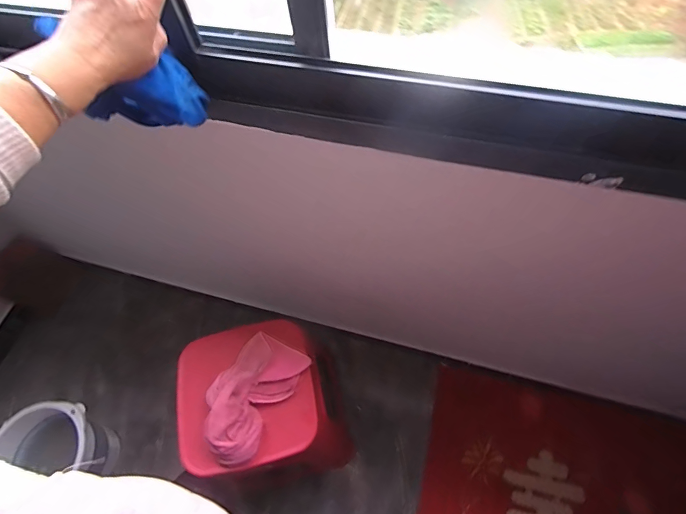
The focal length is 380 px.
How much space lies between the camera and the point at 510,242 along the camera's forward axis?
5.088ft

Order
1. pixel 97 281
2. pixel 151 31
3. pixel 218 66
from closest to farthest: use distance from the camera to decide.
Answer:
1. pixel 151 31
2. pixel 218 66
3. pixel 97 281

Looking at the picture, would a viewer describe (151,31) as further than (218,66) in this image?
No

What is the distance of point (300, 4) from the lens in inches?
16.28

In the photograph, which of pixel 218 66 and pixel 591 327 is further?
pixel 591 327

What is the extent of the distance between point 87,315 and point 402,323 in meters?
1.335

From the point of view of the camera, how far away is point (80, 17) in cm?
34.4

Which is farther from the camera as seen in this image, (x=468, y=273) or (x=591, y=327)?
(x=468, y=273)

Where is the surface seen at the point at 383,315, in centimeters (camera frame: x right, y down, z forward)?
(18.2, 26.3, 173.2)

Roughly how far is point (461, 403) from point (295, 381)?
26.52 inches

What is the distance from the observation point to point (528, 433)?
1.207 meters

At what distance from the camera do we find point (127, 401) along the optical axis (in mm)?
1342

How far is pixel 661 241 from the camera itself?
1322mm

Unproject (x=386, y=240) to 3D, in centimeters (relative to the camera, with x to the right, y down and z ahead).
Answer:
(18.6, -7.0, 164.1)

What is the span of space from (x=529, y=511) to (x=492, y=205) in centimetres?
103.7

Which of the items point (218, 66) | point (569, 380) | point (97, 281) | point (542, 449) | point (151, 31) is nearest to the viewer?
point (151, 31)

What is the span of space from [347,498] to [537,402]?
26.61 inches

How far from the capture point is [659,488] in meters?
1.122

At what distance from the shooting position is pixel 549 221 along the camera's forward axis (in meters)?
1.506

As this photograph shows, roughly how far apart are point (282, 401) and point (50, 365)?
122.3 centimetres

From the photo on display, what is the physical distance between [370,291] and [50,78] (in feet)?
4.895

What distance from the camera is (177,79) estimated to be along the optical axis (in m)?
0.442

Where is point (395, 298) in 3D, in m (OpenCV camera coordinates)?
(0.230, 0.184, 1.694)
